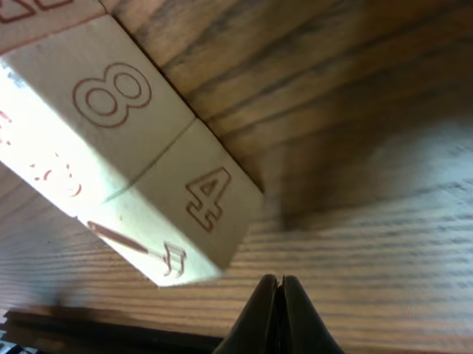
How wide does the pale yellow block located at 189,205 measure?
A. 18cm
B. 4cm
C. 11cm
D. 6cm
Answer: B
